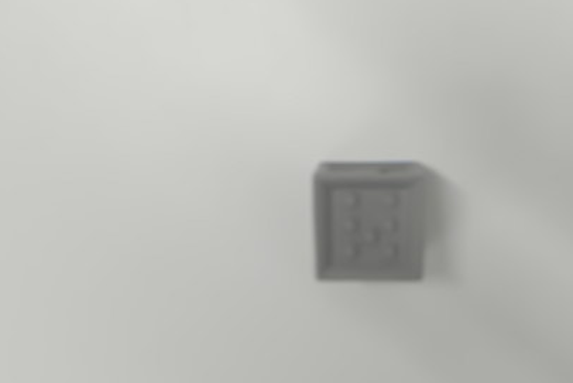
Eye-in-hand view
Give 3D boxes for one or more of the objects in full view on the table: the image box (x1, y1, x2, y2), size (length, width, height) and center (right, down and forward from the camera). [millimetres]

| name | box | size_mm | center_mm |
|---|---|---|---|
| gray square block | [313, 163, 429, 280] | [54, 53, 52] | [45, 13, 376] |

